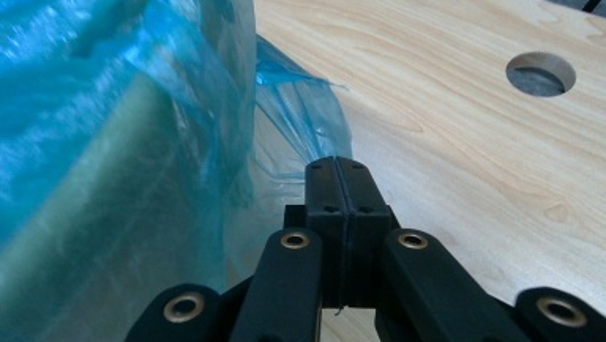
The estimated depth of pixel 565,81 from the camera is 27.6 centimetres.
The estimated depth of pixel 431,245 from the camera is 7.1 centimetres.
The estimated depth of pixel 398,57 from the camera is 31.5 centimetres.
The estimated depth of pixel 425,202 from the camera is 24.4 centimetres.
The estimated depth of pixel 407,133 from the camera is 27.4 centimetres.
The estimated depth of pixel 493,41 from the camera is 30.6 centimetres.
